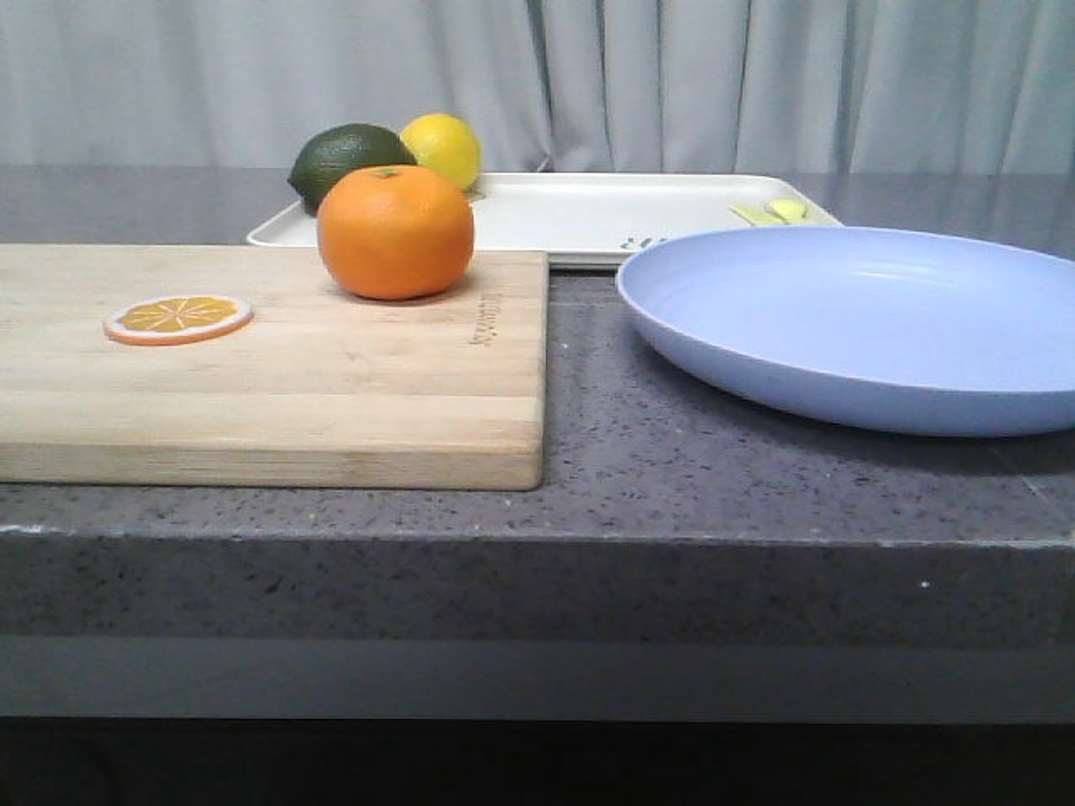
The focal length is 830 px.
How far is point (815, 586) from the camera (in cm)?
24.8
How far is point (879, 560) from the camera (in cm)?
24.4
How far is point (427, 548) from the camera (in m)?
0.245
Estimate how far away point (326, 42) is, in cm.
79.3
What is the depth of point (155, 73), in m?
0.798
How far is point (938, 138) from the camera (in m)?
0.826
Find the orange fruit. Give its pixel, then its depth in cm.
(387, 232), 36.2 cm
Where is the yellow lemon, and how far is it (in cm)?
(439, 143), 63.8 cm
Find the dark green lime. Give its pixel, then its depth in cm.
(333, 153), 58.4 cm
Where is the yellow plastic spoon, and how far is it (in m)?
(788, 210), 0.601 m
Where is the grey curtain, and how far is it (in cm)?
(541, 86), 79.9 cm
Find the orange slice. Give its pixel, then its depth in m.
(138, 329), 0.334 m
